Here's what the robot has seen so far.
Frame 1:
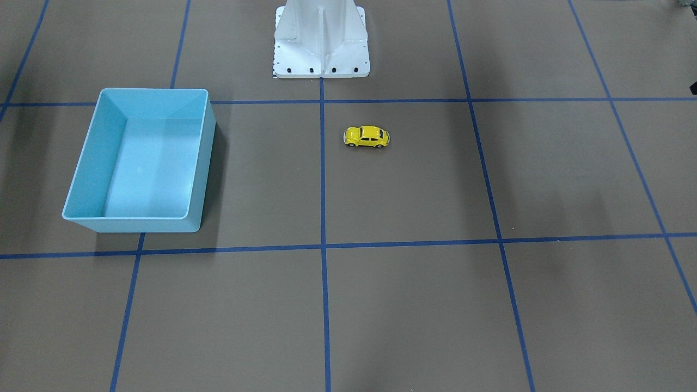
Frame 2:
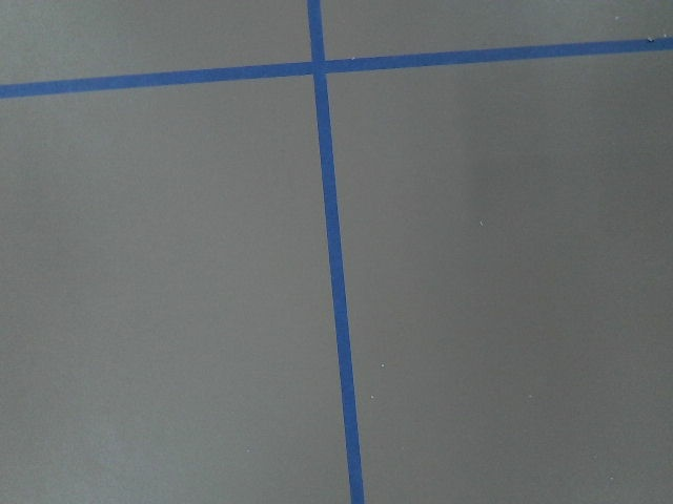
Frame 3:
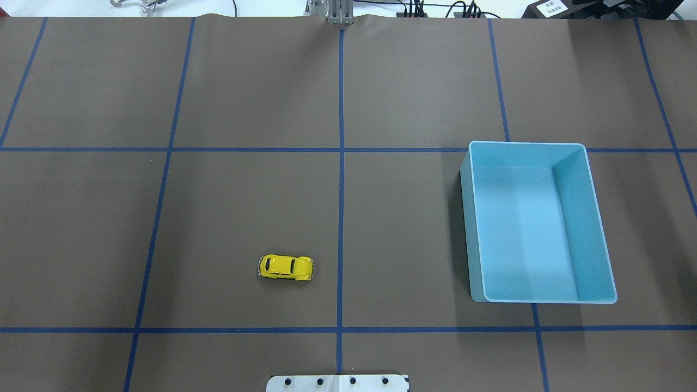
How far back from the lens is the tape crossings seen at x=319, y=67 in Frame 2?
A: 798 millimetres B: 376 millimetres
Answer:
B
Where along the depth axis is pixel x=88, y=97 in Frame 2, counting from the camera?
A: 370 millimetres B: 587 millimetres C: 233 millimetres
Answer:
A
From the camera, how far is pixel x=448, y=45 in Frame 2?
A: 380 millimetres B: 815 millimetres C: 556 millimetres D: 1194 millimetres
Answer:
A
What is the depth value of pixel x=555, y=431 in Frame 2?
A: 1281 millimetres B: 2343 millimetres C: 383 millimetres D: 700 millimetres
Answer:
C
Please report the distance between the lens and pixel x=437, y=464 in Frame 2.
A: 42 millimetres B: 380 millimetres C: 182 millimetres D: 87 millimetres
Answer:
B
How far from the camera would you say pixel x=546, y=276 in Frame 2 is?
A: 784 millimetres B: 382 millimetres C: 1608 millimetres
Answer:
B
